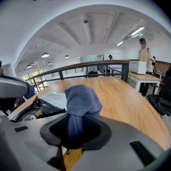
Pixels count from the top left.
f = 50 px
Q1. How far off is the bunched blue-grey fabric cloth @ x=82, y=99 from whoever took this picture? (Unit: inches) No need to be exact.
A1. 4 inches

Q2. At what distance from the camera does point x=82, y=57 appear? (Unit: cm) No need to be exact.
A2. 574 centimeters

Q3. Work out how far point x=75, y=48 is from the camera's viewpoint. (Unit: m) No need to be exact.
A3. 5.07 meters

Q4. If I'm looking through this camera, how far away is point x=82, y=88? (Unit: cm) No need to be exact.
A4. 11 centimeters

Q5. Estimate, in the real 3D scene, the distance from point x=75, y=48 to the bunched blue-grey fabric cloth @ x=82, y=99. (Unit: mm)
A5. 6672 millimeters

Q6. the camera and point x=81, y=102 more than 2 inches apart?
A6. Yes

